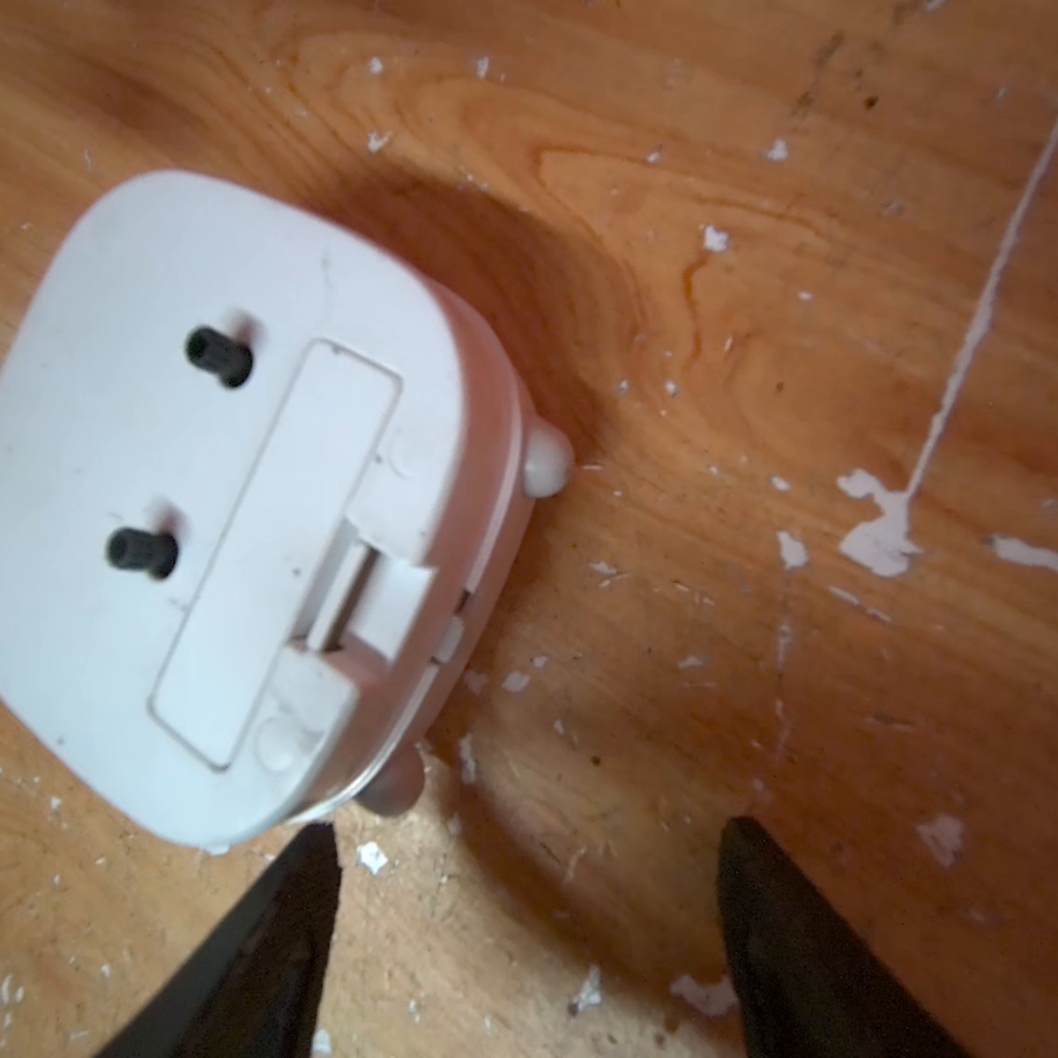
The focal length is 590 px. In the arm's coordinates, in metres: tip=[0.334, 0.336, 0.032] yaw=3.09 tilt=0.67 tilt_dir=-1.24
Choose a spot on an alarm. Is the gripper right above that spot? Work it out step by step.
Alarm: pixel (226, 503)
Spot straight below the gripper: (556, 826)
Gap right in the image ~ -0.041 m
Gap up in the image ~ 0.051 m
Image right, in the arm's axes = (cos(yaw), sin(yaw)) = (cos(3.09), sin(3.09)) = (-0.999, 0.052)
Image up, in the arm's axes = (-sin(yaw), cos(yaw)) = (-0.052, -0.999)
Move = gap right * image right + gap up * image up = -0.041 * (-0.999, 0.052) + 0.051 * (-0.052, -0.999) = (0.038, -0.053) m
Target = tip + move = (0.334, 0.336) + (0.038, -0.053) = (0.372, 0.283) m
Distance to move = sqrt(0.038**2 + (-0.053)**2) = 0.065 m
Lined up (within 0.02 m)? 0.065 >= 0.02, so no
